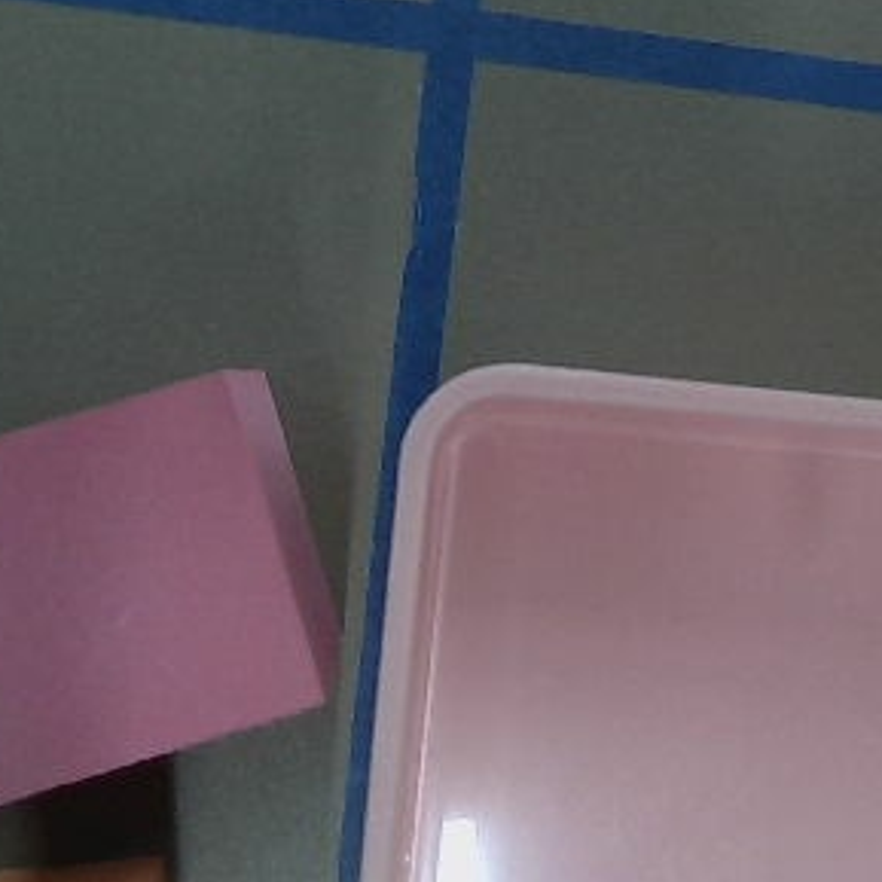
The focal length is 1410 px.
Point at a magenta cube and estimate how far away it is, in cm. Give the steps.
Pixel: (117, 575)
Edge pixels: (69, 420), (169, 753)
Size in the image = √((169 − 69)² + (753 − 420)²) = 348 px
Actual size ≈ 5.8 cm
Distance = focal length × actual size ÷ size in the image = 1410 × 5.8 ÷ 348 = 23.5 cm
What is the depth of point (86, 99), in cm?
28.5
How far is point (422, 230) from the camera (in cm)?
29.3
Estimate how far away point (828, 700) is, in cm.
30.8
